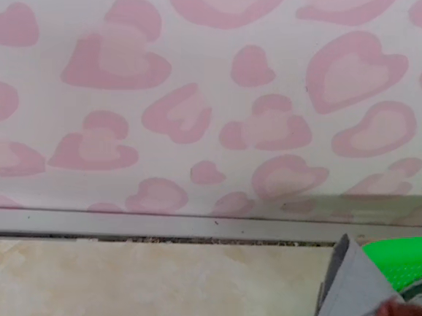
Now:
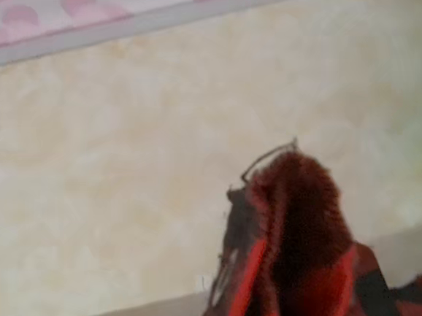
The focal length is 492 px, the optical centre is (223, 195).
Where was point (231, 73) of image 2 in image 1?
[108, 309]
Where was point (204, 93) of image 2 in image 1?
out of view
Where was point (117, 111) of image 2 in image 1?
out of view
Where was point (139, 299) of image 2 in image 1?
out of view
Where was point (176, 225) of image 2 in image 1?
out of view
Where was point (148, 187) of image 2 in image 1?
out of view
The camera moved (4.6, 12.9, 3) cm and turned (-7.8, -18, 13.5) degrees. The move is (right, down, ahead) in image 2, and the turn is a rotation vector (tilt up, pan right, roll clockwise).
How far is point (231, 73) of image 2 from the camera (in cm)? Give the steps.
Match in image 1: (108, 309)
Lens distortion: small, but non-square pixels can throw off triangulation
Depth by eye ≈ 39.7 cm
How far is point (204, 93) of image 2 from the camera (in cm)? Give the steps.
Match in image 1: out of view, so can't triangulate
Depth by eye ≈ 39.2 cm
